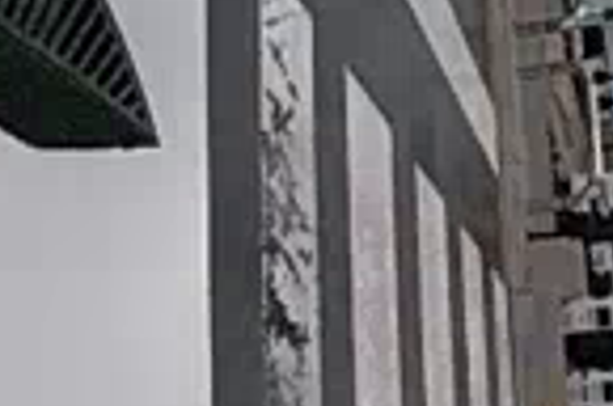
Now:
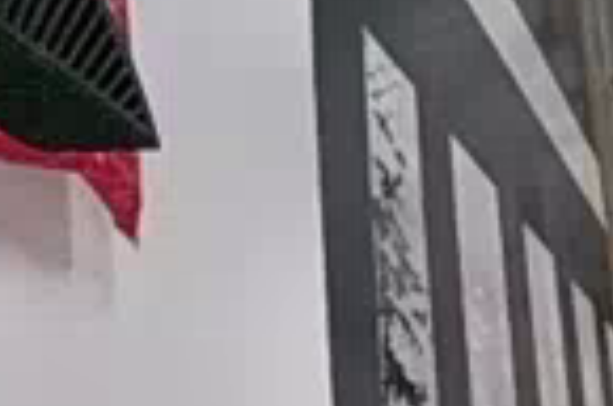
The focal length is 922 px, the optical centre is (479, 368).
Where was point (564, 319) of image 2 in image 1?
[451, 264]
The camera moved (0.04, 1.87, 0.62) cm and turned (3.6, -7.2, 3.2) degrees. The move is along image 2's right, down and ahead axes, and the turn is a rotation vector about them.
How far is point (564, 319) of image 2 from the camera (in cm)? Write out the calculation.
Match in image 1: (451, 264)
Lens distortion: small
With the camera's turn undone = (451, 264) rotated by (-3.6, 7.2, -3.2) degrees = (563, 321)
Disparity in y = 321 - 319 = 2 px, too small to triangulate
Estimated depth ≈ 482.0 cm
